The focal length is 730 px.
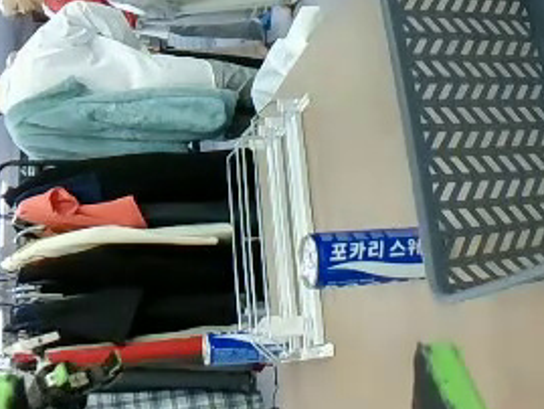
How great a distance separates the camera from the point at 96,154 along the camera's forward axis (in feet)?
6.563

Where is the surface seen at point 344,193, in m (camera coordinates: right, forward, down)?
(0.103, 1.032, -0.015)

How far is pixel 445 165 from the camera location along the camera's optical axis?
0.493 meters

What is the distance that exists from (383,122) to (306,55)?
0.369 meters

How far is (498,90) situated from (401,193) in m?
0.326

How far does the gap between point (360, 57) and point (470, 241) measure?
51.7cm

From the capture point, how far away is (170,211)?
2.009 m

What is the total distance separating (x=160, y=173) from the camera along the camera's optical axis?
2.024 m

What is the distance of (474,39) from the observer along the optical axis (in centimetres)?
52.4

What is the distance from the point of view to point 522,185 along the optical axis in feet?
1.674

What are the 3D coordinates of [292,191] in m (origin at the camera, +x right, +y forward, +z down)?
(0.033, 1.201, -0.021)

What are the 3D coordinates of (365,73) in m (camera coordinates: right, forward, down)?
(0.123, 0.947, -0.170)

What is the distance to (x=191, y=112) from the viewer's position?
2025 millimetres

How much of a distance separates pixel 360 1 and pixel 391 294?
39.3cm

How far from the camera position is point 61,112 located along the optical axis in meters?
1.915

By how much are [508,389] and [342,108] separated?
533mm

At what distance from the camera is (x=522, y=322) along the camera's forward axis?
0.583 m
